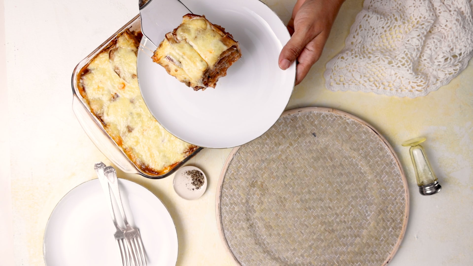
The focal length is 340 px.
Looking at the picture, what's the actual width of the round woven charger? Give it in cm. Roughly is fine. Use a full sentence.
Side to side, the width of the round woven charger is about 34 centimeters.
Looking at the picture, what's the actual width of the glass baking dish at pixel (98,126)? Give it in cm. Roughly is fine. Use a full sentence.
Side to side, the width of the glass baking dish at pixel (98,126) is about 20 centimeters.
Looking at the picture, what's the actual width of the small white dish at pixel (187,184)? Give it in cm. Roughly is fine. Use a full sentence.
Side to side, the width of the small white dish at pixel (187,184) is about 6 centimeters.
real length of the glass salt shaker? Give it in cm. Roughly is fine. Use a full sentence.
From one end to the other, the glass salt shaker is roughly 10 centimeters.
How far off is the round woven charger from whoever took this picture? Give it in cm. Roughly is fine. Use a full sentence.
From the viewpoint of this photo, the round woven charger is 61 centimeters away.
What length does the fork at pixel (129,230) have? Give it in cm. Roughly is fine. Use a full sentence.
The overall length of the fork at pixel (129,230) works out to 18 centimeters.
